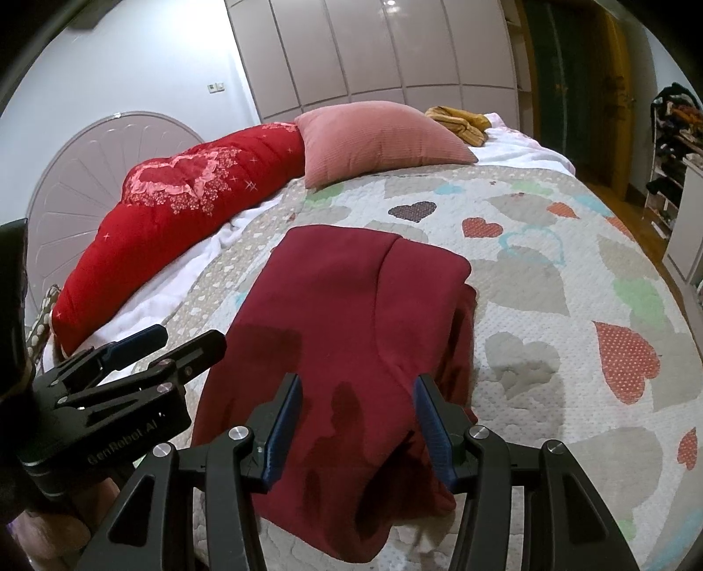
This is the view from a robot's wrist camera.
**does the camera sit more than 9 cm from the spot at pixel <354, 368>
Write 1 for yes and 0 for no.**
1

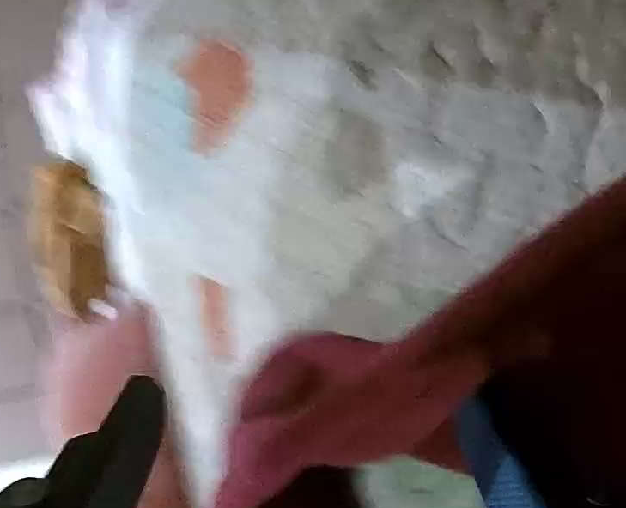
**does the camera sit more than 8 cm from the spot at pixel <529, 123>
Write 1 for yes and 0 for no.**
1

